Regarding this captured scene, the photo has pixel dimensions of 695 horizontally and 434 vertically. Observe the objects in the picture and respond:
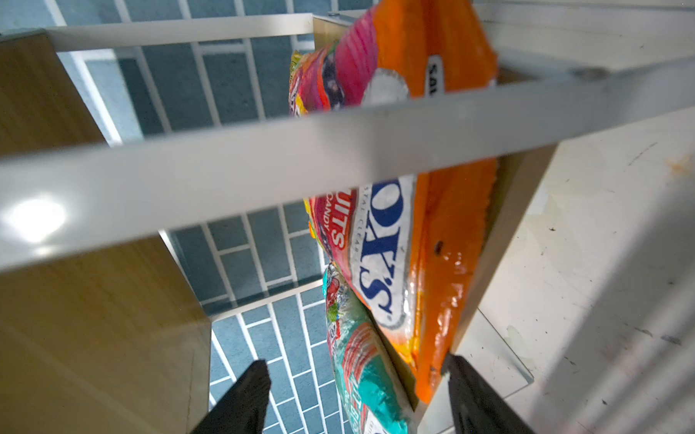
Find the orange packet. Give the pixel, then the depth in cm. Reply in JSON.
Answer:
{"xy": [430, 241], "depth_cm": 8.5}

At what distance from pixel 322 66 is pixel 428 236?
0.083m

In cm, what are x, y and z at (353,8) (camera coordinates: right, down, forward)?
(0.7, -18.3, 24.8)

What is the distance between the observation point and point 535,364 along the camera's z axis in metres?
0.259

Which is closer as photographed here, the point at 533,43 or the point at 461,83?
the point at 461,83

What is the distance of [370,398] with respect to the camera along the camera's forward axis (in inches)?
6.19

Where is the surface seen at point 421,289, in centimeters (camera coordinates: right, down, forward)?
(2.7, 2.4, 9.2)

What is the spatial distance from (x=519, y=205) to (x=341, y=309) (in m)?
0.163

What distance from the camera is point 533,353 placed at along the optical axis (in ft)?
0.851

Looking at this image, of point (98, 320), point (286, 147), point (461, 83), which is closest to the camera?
point (286, 147)

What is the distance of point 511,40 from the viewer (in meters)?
0.224

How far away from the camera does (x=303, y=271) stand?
36.5 centimetres

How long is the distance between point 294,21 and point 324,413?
0.651m

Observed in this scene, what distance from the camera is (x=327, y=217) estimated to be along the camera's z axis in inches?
5.30

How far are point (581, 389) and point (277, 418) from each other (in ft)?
1.656

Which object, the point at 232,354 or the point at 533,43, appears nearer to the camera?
the point at 533,43

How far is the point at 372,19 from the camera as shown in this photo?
8.5 cm

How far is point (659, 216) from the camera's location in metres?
0.155
